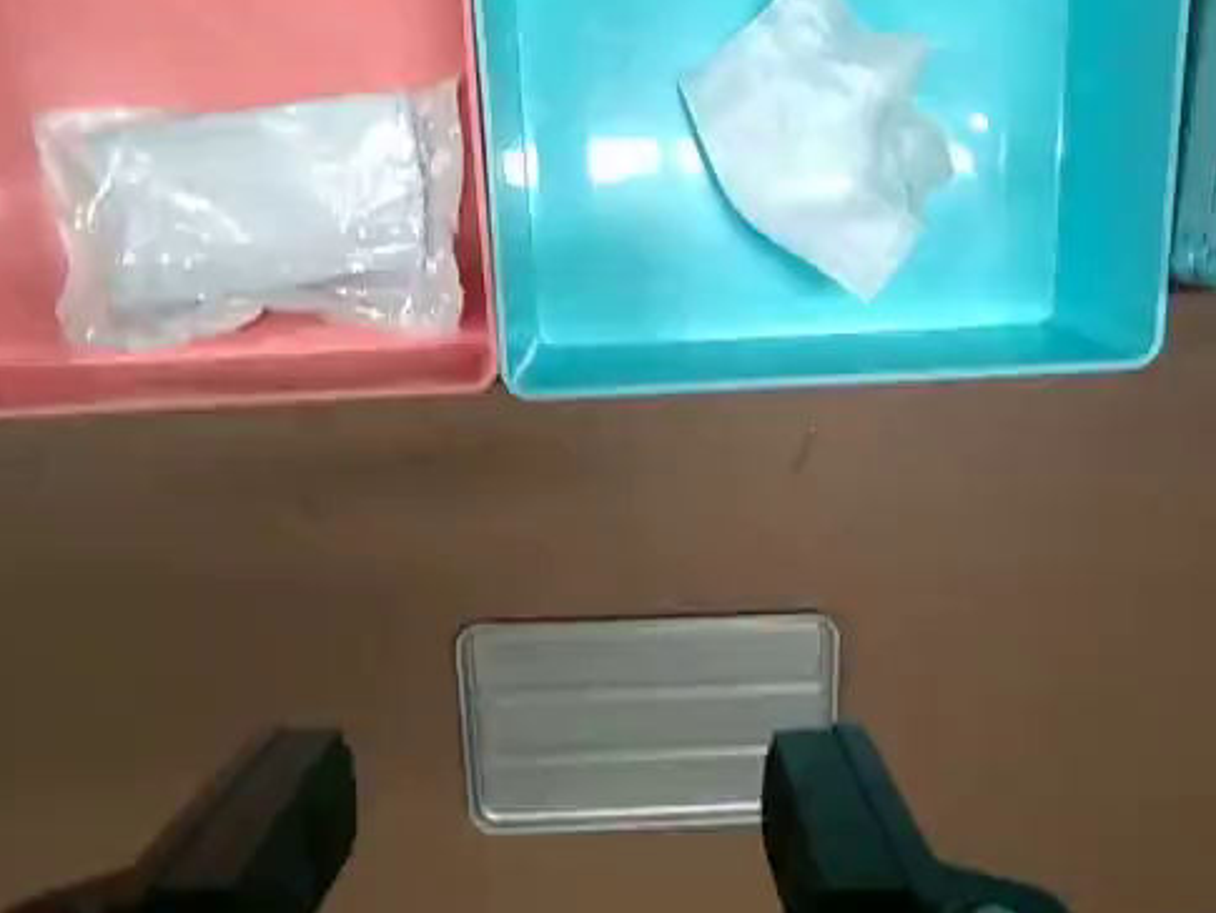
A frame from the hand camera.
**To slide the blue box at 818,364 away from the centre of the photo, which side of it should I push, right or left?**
Left.

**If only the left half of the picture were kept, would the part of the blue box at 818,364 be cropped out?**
Yes.

